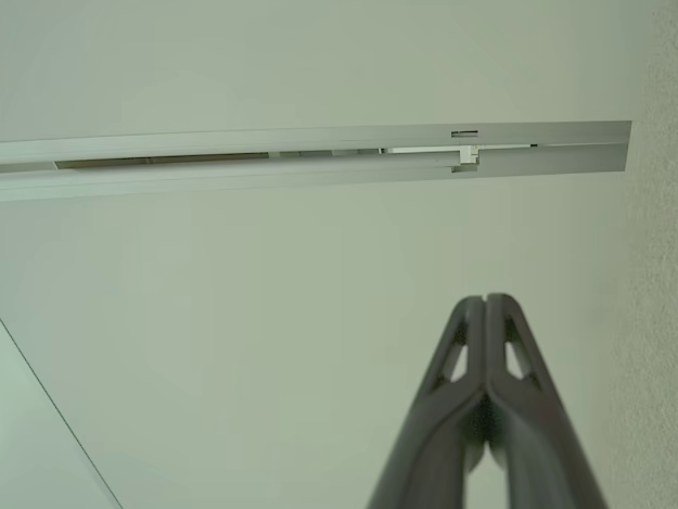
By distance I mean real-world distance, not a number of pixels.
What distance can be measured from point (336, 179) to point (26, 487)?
1060mm

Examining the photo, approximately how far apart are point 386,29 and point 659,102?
1.376 ft

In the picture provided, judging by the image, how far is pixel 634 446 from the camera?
0.346 metres

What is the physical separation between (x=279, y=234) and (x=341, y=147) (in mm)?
177

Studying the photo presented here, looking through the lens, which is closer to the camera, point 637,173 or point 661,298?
point 661,298

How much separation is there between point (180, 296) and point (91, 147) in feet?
0.850

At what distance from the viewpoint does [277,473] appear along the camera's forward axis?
3.831ft

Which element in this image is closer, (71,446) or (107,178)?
(107,178)

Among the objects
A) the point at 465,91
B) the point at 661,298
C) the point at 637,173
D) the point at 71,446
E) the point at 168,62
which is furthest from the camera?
the point at 71,446

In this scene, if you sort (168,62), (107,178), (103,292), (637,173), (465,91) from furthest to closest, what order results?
(103,292) > (107,178) > (168,62) > (465,91) > (637,173)

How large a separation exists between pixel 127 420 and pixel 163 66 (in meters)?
0.701

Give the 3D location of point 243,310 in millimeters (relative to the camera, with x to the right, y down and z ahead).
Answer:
(-151, 94, 940)

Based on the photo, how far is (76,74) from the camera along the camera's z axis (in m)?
0.773

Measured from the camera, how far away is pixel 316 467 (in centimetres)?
114.0

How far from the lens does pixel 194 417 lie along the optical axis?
1.105 meters

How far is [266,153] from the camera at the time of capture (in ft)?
2.616

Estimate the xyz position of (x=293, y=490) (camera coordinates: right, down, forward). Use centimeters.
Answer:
(-9.4, 50.8, 119.2)

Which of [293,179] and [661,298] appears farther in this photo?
[293,179]

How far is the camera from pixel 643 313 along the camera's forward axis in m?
0.317

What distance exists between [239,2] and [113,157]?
29.6 centimetres

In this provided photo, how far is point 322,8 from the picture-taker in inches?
26.03

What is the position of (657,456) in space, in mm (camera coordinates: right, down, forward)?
(198, 129, 299)

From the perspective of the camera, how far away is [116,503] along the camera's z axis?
1.309m
